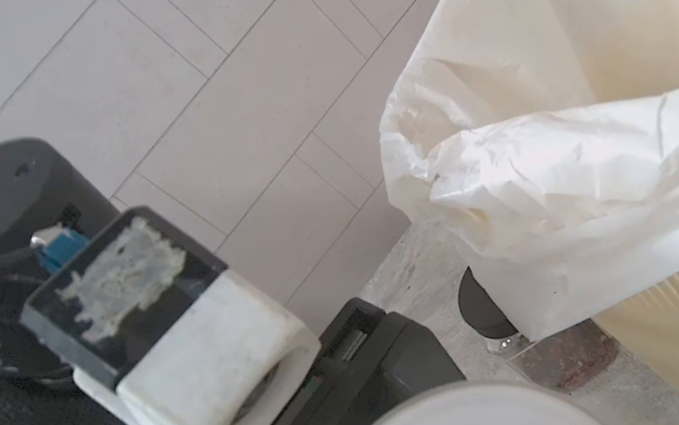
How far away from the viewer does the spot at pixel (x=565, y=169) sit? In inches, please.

~5.7 in

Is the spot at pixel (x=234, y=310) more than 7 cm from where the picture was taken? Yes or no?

Yes

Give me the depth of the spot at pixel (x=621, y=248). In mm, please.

~164 mm

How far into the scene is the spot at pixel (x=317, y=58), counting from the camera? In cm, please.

~79.5 cm

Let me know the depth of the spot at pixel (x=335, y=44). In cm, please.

~79.7 cm

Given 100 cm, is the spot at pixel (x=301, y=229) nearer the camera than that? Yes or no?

Yes

